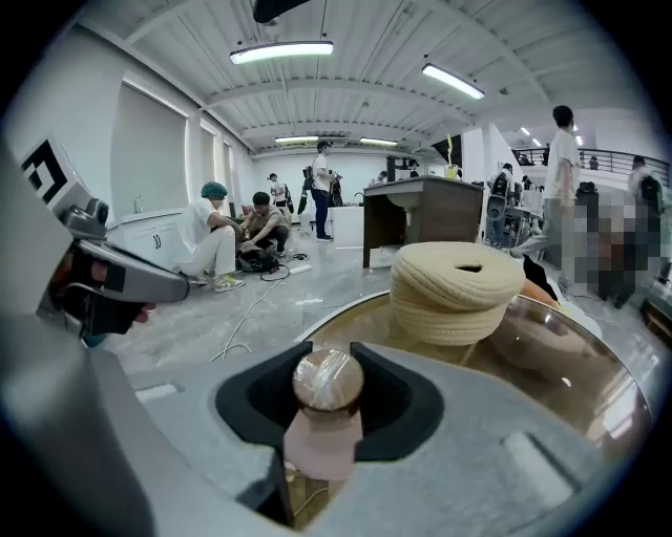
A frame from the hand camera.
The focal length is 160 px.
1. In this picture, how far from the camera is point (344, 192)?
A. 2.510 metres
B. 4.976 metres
B.
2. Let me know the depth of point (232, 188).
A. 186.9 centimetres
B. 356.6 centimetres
B.
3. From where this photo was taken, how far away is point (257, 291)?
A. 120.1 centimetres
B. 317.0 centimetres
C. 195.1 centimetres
A.
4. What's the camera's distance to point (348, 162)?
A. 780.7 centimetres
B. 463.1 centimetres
B.
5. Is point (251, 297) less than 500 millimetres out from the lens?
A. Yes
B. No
B.
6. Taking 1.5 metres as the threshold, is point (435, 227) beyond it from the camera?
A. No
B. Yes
A.
